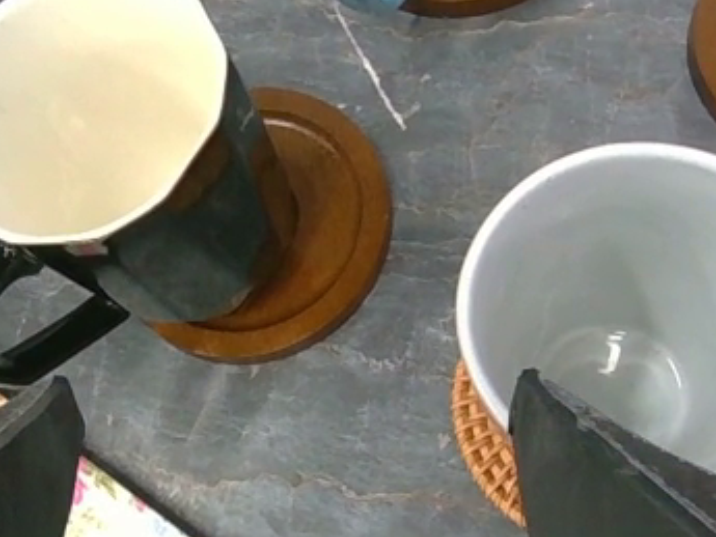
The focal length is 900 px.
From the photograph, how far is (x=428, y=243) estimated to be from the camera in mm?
333

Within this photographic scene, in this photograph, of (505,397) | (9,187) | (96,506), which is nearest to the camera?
(505,397)

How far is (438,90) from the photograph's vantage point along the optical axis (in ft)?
1.170

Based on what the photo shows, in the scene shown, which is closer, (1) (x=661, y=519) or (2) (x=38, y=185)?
(1) (x=661, y=519)

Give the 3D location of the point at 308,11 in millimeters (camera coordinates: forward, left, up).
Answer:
(380, 22, 108)

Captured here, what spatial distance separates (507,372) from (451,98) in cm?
15.4

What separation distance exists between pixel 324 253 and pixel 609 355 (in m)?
0.104

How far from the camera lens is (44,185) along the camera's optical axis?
9.06 inches

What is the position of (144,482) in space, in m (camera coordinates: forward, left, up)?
(0.317, 0.077, -0.077)

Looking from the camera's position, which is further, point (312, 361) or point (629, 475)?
point (312, 361)

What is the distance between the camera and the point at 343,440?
1.022 ft

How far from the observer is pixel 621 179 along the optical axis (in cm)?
22.0

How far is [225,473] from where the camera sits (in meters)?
0.314

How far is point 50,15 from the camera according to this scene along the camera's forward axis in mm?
246

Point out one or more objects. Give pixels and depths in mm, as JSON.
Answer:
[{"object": "black mug", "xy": [94, 139], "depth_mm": 235}, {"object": "white mug", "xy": [654, 297], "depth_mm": 273}]

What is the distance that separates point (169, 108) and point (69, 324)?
8.7 centimetres

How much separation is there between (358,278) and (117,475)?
113 millimetres

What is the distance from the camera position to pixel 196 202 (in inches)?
9.13
